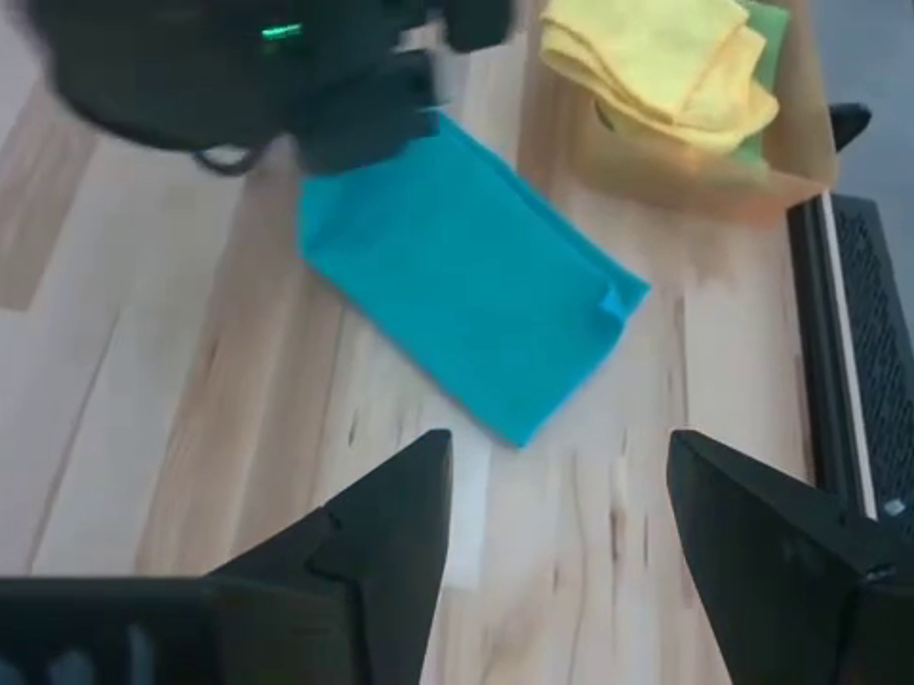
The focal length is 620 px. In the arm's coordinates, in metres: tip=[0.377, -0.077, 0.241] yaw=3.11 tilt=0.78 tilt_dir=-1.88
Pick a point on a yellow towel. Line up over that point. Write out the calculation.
Yellow towel: at (659, 54)
Spot straight below the gripper: (398, 550)
Offset right in the image ≈ 0.146 m
Offset up in the image ≈ 0.319 m
Image right, in the arm's axes = (cos(yaw), sin(yaw)) = (cos(3.11), sin(3.11)) = (-1.000, 0.032)
Image up, in the arm's axes = (-sin(yaw), cos(yaw)) = (-0.032, -1.000)
Move = offset right × image right + offset up × image up = 0.146 × (-1.000, 0.032) + 0.319 × (-0.032, -1.000) = (-0.156, -0.314) m
New position = tip + move = (0.377, -0.077) + (-0.156, -0.314) = (0.221, -0.391) m
Distance to move = √((-0.156)² + (-0.314)²) = 0.351 m
Lined up to begin with (within 0.02 m)? 0.351 ≥ 0.02, so no
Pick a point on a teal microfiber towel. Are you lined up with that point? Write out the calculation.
Teal microfiber towel: at (476, 278)
Spot straight below the gripper: (398, 550)
Offset right in the image ≈ 0.039 m
Offset up in the image ≈ 0.169 m
Image right, in the arm's axes = (cos(yaw), sin(yaw)) = (cos(3.11), sin(3.11)) = (-1.000, 0.032)
Image up, in the arm's axes = (-sin(yaw), cos(yaw)) = (-0.032, -1.000)
Move = offset right × image right + offset up × image up = 0.039 × (-1.000, 0.032) + 0.169 × (-0.032, -1.000) = (-0.044, -0.168) m
New position = tip + move = (0.377, -0.077) + (-0.044, -0.168) = (0.333, -0.245) m
Distance to move = √((-0.044)² + (-0.168)²) = 0.174 m
Lined up (within 0.02 m)? 0.174 ≥ 0.02, so no
